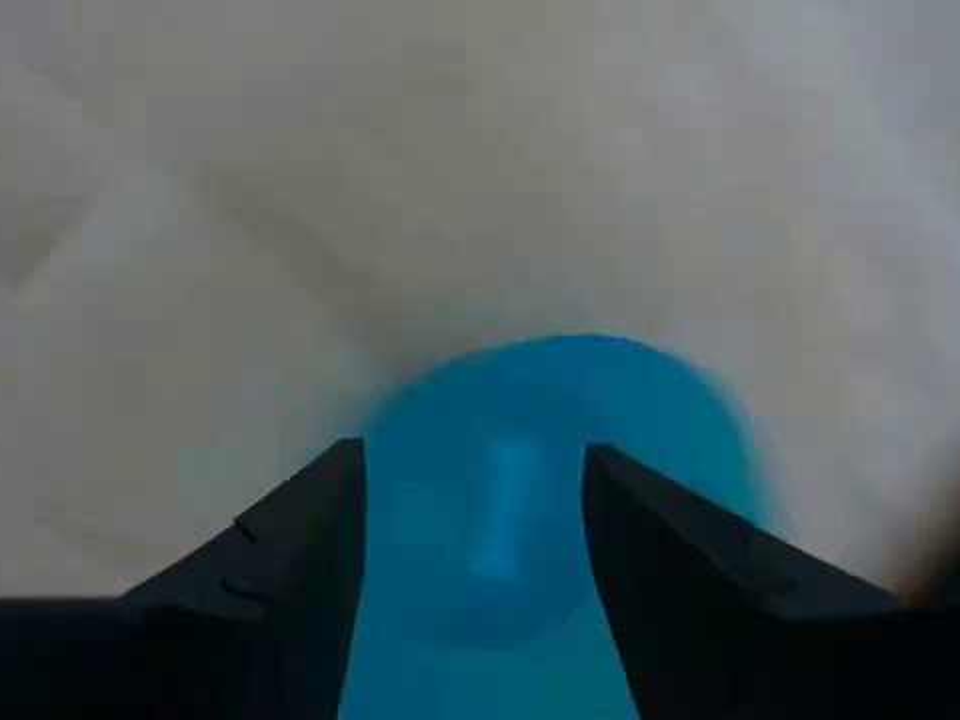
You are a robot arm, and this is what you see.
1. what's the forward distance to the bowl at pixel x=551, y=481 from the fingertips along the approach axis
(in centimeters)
7.8 cm.
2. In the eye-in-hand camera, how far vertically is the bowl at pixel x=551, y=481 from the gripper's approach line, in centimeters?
Down 4.8 cm.
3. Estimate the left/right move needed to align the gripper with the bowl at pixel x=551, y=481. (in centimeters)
Right 3.3 cm.
